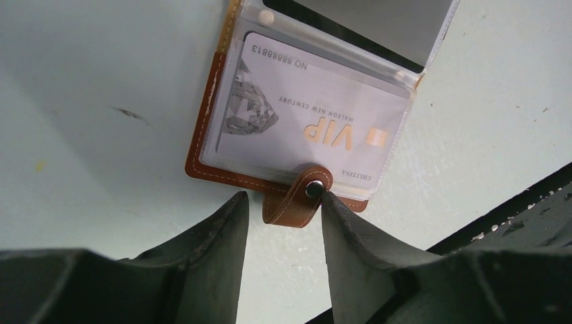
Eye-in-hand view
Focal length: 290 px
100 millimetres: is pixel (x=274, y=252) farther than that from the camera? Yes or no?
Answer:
Yes
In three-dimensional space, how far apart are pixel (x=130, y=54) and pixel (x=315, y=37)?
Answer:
Around 7.8 centimetres
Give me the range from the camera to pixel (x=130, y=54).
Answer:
Around 11.8 centimetres
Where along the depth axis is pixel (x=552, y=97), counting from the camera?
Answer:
Around 18.8 centimetres
